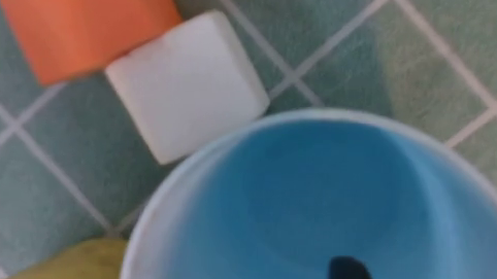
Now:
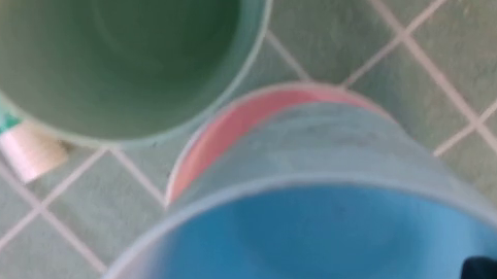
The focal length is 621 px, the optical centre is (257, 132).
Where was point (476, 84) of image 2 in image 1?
out of view
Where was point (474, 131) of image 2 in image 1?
out of view
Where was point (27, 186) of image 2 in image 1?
out of view
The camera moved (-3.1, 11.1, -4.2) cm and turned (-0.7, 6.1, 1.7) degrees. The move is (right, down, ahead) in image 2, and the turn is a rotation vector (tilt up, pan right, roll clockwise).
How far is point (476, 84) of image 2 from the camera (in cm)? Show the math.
Same point in image 1: out of view, so can't triangulate
Estimated depth ≈ 25.0 cm
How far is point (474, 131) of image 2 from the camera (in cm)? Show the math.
Same point in image 1: out of view, so can't triangulate
Estimated depth ≈ 25.3 cm
